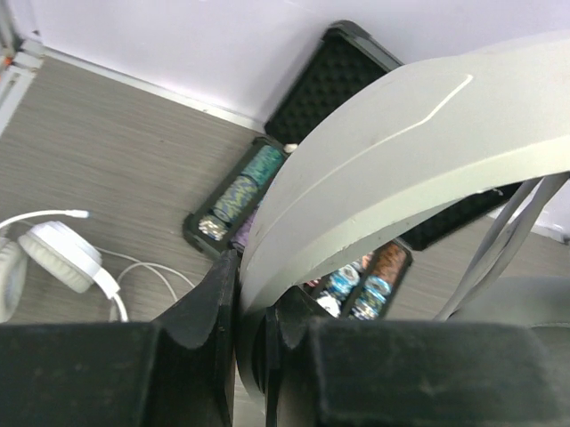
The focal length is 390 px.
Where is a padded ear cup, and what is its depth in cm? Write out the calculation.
Position in the image: (42, 253)
Edge pixels: (20, 237), (88, 288)
Size in pixels = sqrt((88 - 20)**2 + (288 - 237)**2) = 85 px
Physical size ~ 9.8 cm
Distance = focal length * physical size / size in pixels = 390 * 9.8 / 85 = 45.0 cm
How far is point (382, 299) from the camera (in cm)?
59.0
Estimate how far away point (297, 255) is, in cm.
8.3
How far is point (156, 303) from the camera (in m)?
0.55
